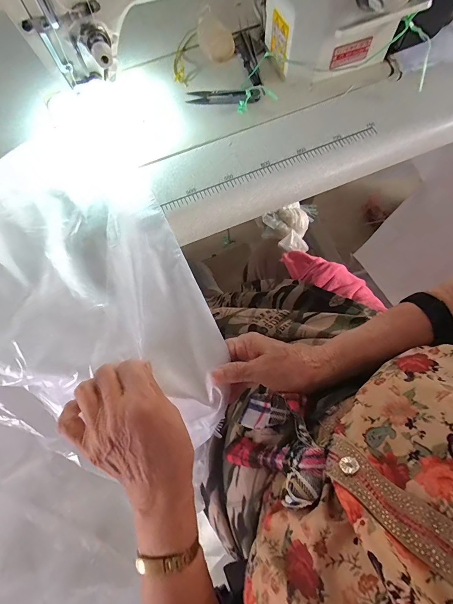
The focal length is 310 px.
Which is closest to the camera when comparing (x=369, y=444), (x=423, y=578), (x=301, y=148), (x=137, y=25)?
(x=423, y=578)

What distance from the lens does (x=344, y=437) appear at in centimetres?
23.3

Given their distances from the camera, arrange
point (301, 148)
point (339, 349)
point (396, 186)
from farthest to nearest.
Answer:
point (396, 186), point (301, 148), point (339, 349)

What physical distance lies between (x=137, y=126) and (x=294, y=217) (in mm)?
289

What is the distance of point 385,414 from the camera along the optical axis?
0.239m

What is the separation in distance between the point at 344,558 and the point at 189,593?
13.4cm

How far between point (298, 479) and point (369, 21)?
46.9cm

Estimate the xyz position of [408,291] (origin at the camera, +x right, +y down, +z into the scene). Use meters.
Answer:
(0.379, -0.022, 0.636)

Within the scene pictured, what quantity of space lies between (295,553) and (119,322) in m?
0.252

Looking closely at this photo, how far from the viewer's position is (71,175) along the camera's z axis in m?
0.383

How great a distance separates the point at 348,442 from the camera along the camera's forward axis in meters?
0.228

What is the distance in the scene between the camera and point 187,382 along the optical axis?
327mm

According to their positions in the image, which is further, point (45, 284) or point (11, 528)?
point (11, 528)

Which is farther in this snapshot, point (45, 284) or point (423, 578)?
point (45, 284)

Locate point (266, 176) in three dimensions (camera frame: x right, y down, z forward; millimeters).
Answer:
(49, -154, 375)

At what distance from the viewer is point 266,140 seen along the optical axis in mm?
387

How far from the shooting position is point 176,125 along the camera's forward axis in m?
0.402

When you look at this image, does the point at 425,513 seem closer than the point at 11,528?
Yes

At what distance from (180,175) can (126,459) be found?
31.4cm

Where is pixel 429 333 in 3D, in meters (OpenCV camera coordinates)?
(0.202, 0.031, 0.304)

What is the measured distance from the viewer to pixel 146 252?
1.170 ft

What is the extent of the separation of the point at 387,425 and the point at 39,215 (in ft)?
1.362

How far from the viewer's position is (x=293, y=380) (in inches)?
11.56
